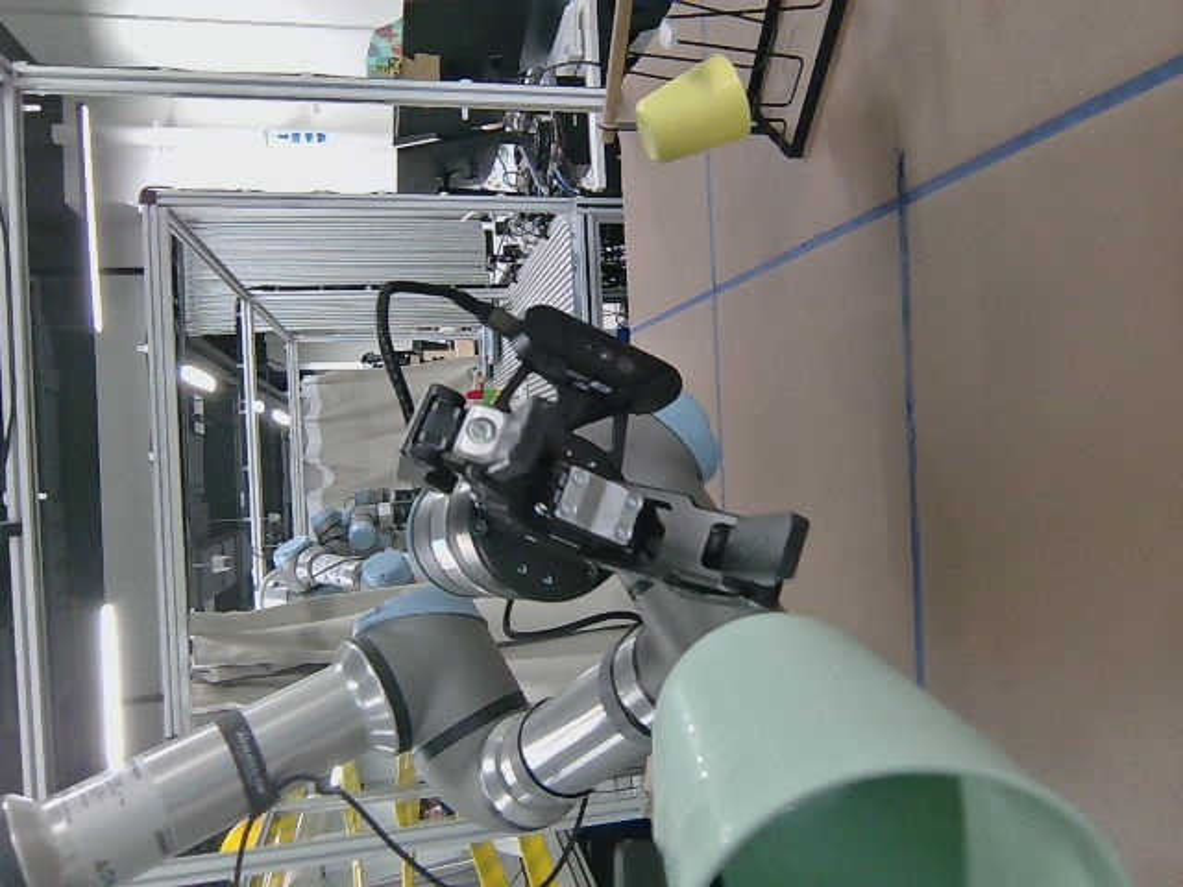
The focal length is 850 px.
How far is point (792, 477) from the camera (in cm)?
86.2
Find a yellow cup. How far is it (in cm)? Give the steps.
Location: (695, 111)
Edges: (638, 128), (744, 90)
Span in pixels = √((744 − 638)² + (128 − 90)²) = 113 px
Physical span ≈ 9.5 cm
Depth = focal length × physical span ÷ span in pixels = 850 × 9.5 ÷ 113 = 71.5 cm
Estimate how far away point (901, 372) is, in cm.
66.6
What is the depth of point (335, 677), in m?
0.619
